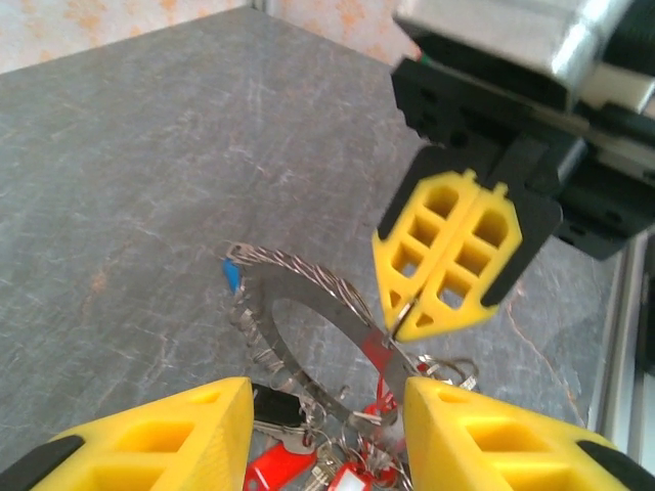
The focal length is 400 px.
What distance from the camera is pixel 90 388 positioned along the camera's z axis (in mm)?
257

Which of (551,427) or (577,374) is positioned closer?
(551,427)

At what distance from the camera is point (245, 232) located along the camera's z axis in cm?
36.7

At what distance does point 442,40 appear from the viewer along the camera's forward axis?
88 mm

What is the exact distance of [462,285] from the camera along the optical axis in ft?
0.457

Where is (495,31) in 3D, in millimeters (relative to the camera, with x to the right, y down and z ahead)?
(34, -42, 78)

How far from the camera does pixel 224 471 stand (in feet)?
0.236

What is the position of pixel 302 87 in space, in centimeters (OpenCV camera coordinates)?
(-2.8, -22.5, 56.7)

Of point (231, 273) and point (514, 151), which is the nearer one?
point (514, 151)

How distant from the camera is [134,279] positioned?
317 millimetres

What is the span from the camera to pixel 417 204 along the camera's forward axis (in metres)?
0.140

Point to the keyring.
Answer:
[298, 308]

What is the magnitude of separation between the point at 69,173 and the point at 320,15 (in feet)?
1.861

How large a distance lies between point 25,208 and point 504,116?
0.387 meters

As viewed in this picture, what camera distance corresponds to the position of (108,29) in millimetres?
580

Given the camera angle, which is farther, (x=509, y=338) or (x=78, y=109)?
(x=78, y=109)

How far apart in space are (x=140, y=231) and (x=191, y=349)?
126mm

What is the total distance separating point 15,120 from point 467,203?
1.618ft
